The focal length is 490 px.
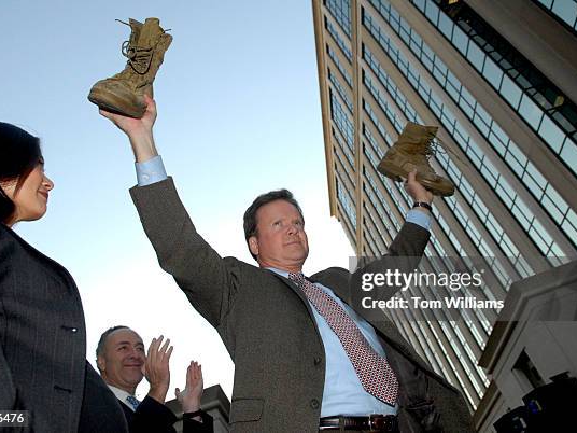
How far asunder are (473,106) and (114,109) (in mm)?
19296

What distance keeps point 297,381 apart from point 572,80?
1377cm

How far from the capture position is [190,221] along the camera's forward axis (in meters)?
2.52

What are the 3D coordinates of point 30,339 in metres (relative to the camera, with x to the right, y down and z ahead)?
(-0.85, 0.41, 1.61)

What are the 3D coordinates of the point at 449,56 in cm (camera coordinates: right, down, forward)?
(645, -640, 1960)

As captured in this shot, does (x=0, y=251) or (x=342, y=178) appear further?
(x=342, y=178)

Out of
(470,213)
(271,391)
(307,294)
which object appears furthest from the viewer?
(470,213)

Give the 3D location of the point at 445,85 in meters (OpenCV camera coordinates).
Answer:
(6.81, -5.68, 21.27)

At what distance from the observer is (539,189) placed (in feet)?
56.1

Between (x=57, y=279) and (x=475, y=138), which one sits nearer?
(x=57, y=279)

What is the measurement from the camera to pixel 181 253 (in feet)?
7.94

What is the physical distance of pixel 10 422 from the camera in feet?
4.05

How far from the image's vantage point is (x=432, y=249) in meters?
31.8

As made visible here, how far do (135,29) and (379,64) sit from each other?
26855mm

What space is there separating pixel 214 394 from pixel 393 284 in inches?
143

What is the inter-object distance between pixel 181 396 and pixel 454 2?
18.7 meters

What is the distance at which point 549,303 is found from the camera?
11307 mm

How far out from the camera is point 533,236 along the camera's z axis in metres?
18.7

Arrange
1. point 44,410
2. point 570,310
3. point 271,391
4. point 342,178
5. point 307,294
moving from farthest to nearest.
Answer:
point 342,178 → point 570,310 → point 307,294 → point 271,391 → point 44,410

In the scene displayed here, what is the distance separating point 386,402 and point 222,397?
13.8ft

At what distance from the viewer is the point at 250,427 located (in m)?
2.18

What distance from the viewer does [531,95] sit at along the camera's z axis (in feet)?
50.9

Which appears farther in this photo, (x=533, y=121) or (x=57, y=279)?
(x=533, y=121)
